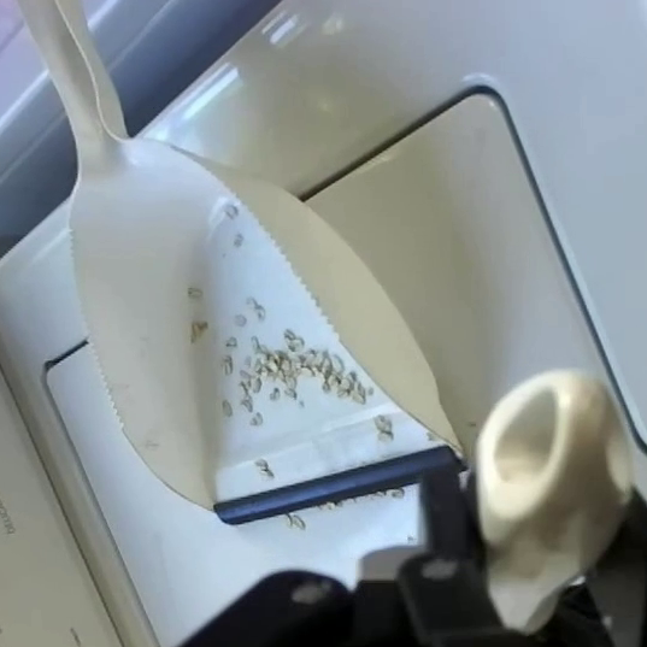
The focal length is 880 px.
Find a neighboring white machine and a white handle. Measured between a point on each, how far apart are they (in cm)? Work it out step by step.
Neighboring white machine: pixel (636, 196), depth ≈ 35.4 cm
White handle: pixel (556, 453), depth ≈ 14.7 cm
Gap in the image plane ≈ 12.6 cm
Depth gap = 35.4 - 14.7 = 20.7 cm
Distance = √(gap in the image plane² + depth gap²) = √(12.6² + 20.7²) = 24.2 cm
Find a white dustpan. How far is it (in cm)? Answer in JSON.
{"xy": [218, 272], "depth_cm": 51.8}
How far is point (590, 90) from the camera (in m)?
0.353
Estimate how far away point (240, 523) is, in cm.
56.3
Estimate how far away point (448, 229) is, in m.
0.418
